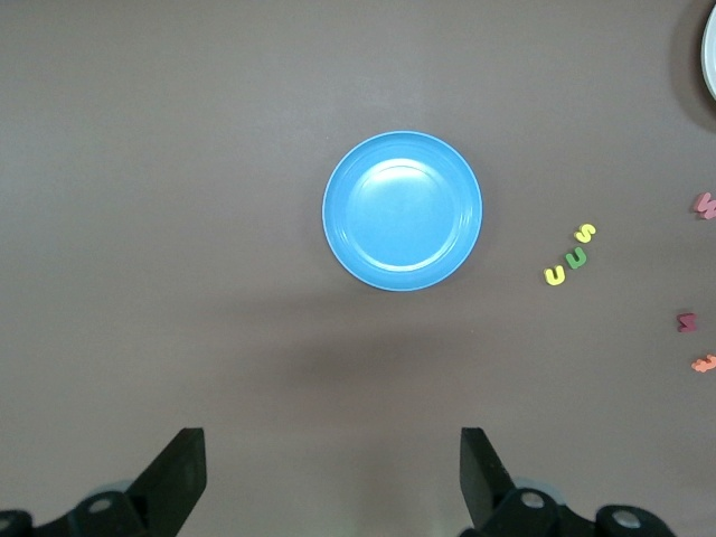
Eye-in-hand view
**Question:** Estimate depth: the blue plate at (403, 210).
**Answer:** 55.4 cm

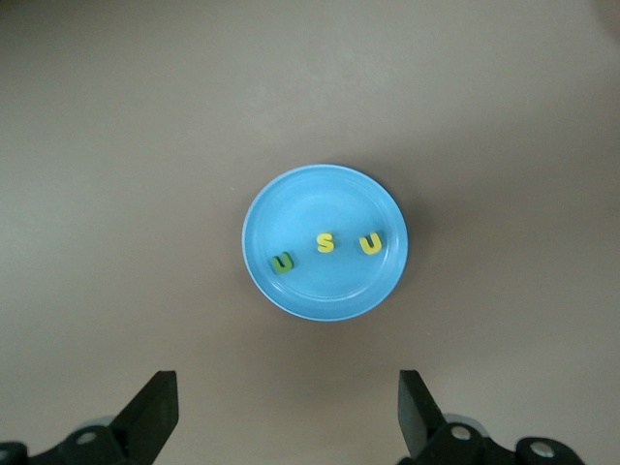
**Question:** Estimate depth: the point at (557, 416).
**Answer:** 51.7 cm

